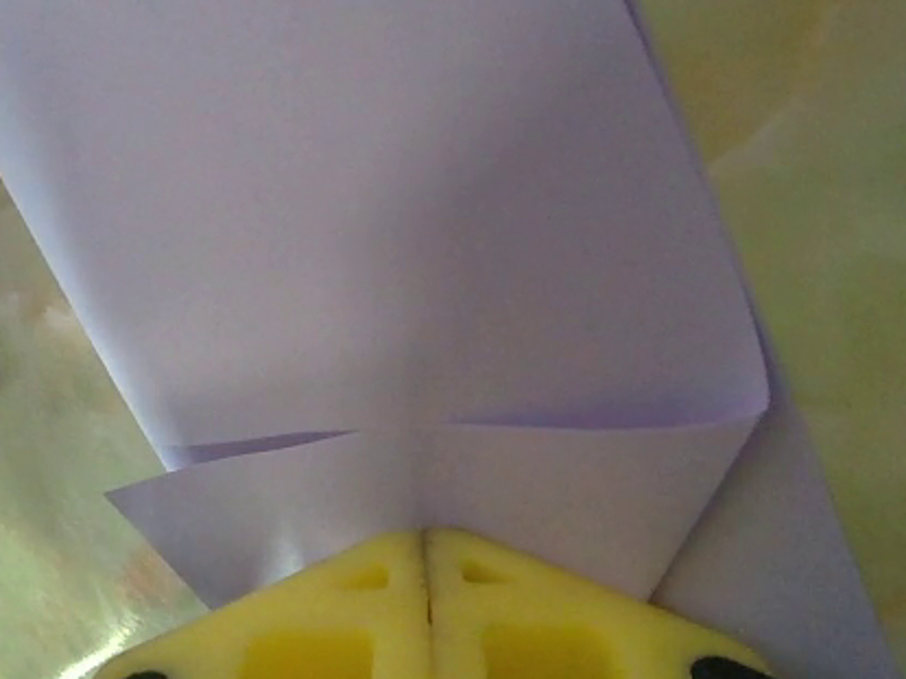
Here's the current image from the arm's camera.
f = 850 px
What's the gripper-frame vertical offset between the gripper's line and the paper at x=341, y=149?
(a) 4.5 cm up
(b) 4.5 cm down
a
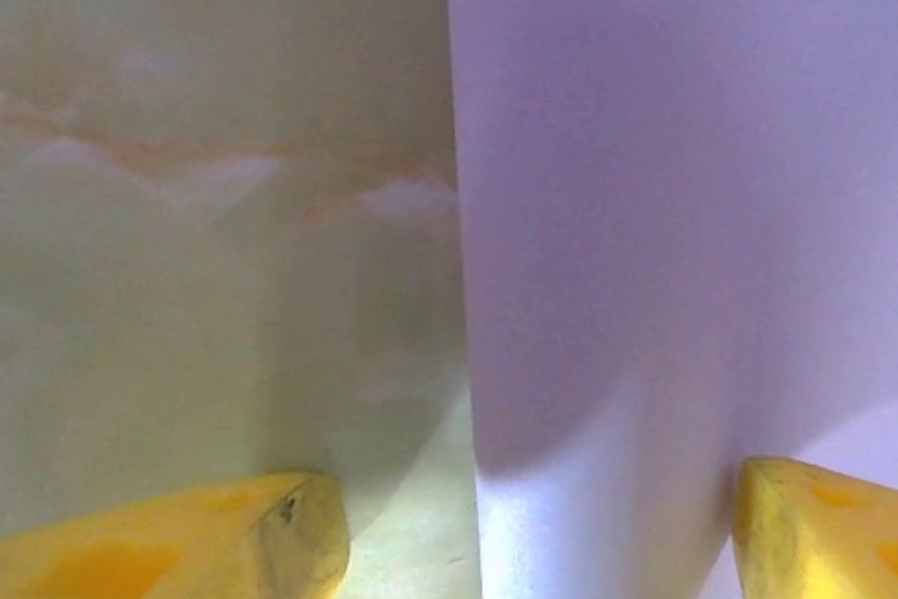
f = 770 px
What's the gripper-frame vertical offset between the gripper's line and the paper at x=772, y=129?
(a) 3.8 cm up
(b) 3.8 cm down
a
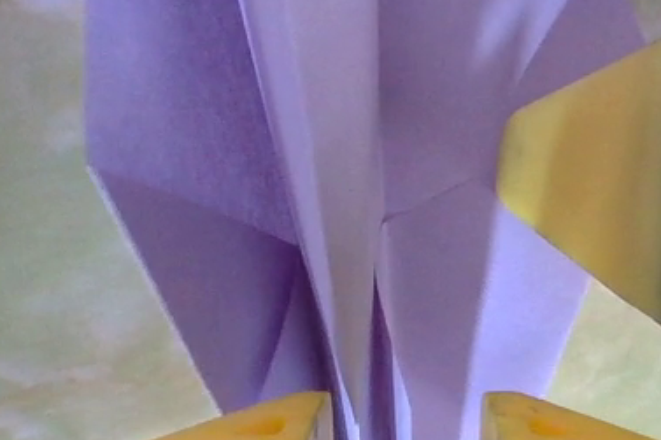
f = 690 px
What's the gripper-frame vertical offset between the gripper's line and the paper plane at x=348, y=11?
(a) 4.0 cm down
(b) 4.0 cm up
b
